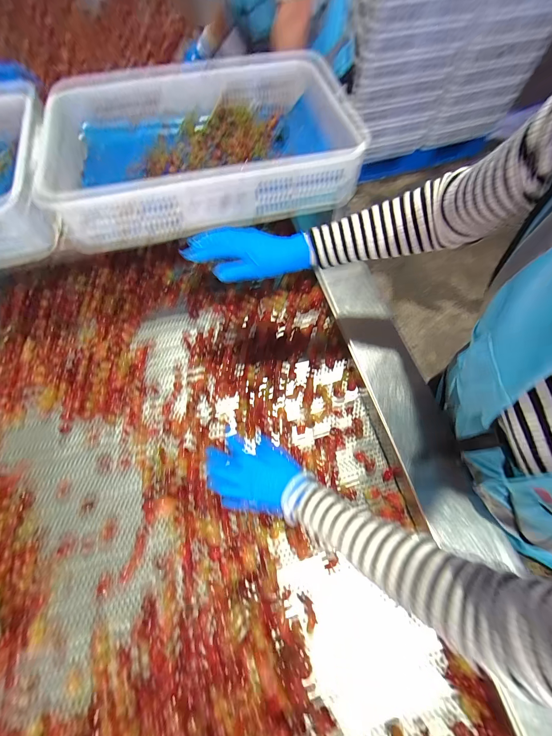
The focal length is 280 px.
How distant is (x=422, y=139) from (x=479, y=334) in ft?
8.71

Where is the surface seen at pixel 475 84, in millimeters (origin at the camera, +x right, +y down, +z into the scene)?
(1328, -1892, 1894)

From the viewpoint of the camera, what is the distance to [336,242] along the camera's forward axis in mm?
444

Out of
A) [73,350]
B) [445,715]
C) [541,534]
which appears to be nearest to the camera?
[541,534]

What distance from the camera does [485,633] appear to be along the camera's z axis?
239 millimetres

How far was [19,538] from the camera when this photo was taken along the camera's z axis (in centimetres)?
50.1

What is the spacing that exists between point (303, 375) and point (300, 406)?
0.238 feet

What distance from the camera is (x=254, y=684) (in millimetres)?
420

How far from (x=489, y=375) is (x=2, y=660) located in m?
0.78

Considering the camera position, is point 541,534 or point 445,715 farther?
point 445,715

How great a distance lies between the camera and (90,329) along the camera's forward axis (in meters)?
0.66

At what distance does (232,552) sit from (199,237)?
0.55 m

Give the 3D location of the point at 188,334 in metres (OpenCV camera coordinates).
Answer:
(-0.207, -0.079, 0.676)

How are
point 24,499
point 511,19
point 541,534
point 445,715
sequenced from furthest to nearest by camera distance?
point 511,19, point 24,499, point 445,715, point 541,534

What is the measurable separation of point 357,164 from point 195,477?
668 millimetres

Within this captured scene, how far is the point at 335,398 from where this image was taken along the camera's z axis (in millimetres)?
602

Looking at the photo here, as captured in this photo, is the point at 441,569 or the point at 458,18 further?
the point at 458,18

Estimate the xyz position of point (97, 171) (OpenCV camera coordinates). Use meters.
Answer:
(-0.426, -0.468, 0.677)

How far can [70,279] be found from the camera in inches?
28.78

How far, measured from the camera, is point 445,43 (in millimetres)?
1600

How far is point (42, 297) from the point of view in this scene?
28.08 inches

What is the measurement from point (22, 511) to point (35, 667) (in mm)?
233

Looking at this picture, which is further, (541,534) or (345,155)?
(345,155)
